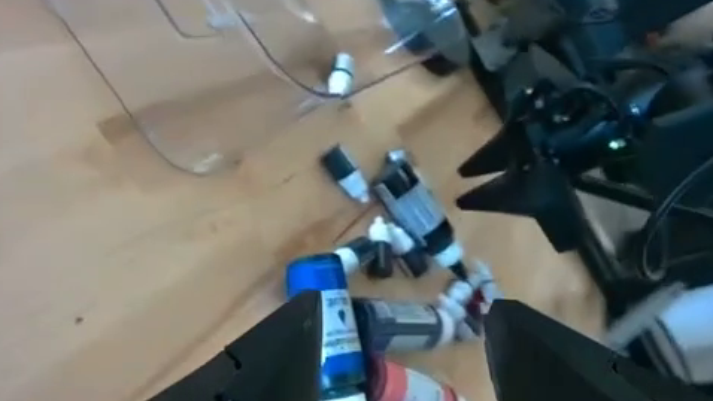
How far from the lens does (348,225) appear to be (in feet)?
0.970

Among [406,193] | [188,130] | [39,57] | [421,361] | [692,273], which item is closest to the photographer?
[39,57]

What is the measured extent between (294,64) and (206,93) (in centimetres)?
7.4

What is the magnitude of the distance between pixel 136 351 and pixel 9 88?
0.386 ft

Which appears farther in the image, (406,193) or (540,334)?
(406,193)

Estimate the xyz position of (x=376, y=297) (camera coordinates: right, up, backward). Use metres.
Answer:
(0.012, -0.059, -0.289)

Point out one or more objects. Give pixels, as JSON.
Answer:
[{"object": "blue-capped bottle", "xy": [330, 336]}]

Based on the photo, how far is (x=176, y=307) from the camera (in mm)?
209

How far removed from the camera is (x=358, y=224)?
0.302 meters

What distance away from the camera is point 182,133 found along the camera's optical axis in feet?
0.798

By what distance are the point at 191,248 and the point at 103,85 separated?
0.084 meters

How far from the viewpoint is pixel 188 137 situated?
24.5 centimetres

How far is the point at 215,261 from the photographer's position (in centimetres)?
22.9

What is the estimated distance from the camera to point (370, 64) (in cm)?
37.2

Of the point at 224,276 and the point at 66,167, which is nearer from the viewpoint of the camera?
the point at 66,167

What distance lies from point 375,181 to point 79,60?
180mm

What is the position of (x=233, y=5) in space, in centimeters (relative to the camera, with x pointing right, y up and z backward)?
(-7.4, 11.7, -29.9)

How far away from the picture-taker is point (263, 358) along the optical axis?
70mm
